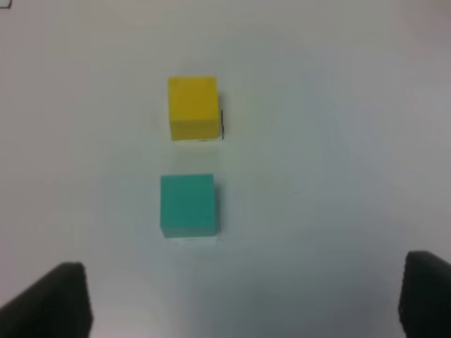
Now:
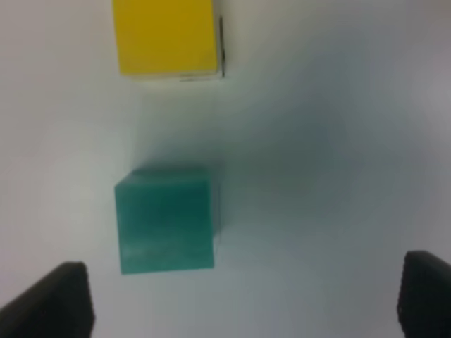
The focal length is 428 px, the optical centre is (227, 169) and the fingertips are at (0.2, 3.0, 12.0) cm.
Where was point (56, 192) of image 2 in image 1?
[120, 192]
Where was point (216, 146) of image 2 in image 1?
[218, 175]
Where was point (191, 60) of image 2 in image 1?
[205, 115]
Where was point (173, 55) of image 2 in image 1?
[196, 111]
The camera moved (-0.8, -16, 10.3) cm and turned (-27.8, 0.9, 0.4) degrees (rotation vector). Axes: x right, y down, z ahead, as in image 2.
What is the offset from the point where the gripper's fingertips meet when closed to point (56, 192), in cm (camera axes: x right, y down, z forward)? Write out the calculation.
Same point in image 1: (120, 192)
Lens distortion: small
Without the rotation = (120, 192) rotated by (27.8, -0.9, -0.4) degrees = (101, -28)
Parallax in y = -28 - 192 = -220 px
Pixels from centre = -28 - 169 = -197 px
Depth = (focal length * move down - pixels from centre * move ahead) / parallax = (428 * (-16) - (-197) * 10.3) / (-220) = (-6848 - (-2029.1)) / (-220) = -4818.9 / (-220) = 21.9 cm
Right of the camera = (x - centre x) * depth / focal length = (56 - 227) * 21.9 / 428 = -8.7 cm
Down from the camera = (y - centre y) * depth / focal length = (192 - 169) * 21.9 / 428 = 1.2 cm
Offset = (right, down, depth) - fingertips = (-8.7, 1.2, 21.9) - (0.2, 3.0, 12.0) = (-8.9, -1.8, 9.9) cm
Between the fingers? no
